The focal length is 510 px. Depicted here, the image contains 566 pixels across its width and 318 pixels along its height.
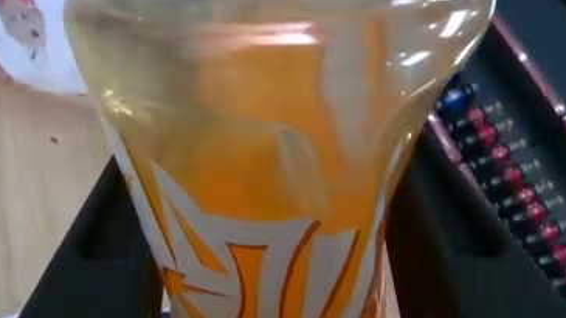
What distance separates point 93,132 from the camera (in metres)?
0.378

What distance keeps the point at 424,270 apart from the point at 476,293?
13 millimetres

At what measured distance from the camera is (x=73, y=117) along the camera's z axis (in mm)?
359

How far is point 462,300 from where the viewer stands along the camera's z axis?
77 millimetres

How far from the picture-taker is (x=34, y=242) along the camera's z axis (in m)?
0.269

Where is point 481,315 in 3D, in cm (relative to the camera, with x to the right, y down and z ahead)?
(2.7, 2.2, 7.5)

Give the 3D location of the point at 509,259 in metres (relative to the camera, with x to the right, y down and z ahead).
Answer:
(0.035, 0.016, 0.085)

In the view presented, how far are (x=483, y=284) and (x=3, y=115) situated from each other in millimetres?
290

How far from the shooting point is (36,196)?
0.286 meters

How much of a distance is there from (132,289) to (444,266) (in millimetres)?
48

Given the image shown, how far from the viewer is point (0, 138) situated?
0.278 m

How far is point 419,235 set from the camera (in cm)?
9.3

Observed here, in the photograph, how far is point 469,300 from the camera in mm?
77

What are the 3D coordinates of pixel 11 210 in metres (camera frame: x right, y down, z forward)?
(-0.145, 0.028, 0.262)

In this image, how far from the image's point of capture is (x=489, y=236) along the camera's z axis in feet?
0.291
